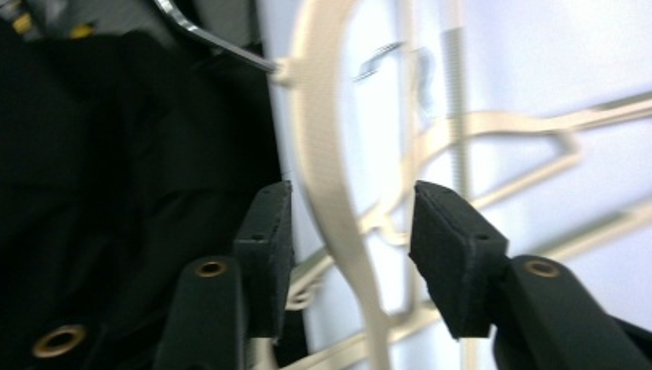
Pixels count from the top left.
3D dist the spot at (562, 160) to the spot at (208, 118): 30.4 cm
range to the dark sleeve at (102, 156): 33.1 cm
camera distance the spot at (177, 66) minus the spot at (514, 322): 30.8 cm
